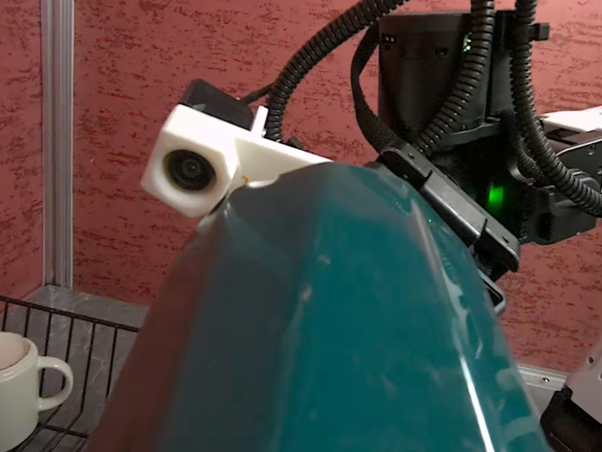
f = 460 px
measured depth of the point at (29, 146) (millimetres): 731
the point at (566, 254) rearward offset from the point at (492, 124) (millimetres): 502
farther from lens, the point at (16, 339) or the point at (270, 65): point at (270, 65)
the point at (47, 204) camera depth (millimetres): 792
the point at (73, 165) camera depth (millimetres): 796
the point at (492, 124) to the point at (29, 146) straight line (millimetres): 725
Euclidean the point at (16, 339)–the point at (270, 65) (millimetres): 474
